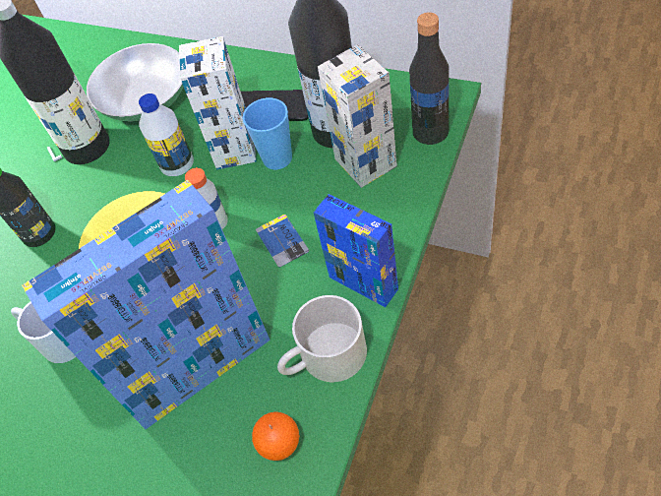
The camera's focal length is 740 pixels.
<question>For this image, determine the depth of the box at column 152, row 305. [m] Number only.</question>
<answer>0.836</answer>
<question>Which is nearer in depth, pixel column 210, row 174 or pixel column 383, row 90?</question>
<answer>pixel column 383, row 90</answer>
<question>Not the pixel distance, the real one: how far is the box at column 152, row 305 from the bottle at column 164, row 137, in m? Number only.</question>
<answer>0.423</answer>
<question>The bottle at column 164, row 137 is how far from the camera, in m? Number only.</question>
<answer>1.176</answer>
<question>Estimate the real-world distance between pixel column 376, row 129 and pixel column 58, row 109. [m] Number only.</question>
<answer>0.522</answer>
<question>dist pixel column 383, row 90 to pixel column 592, row 62, in m? Number only.</question>
<answer>1.580</answer>
<question>Between pixel column 177, row 482 and pixel column 58, row 109, which is nearer the lens?</question>
<answer>pixel column 177, row 482</answer>
<question>Give me the range from the camera to pixel column 376, row 129. [m] Number only.</question>
<answer>1.103</answer>
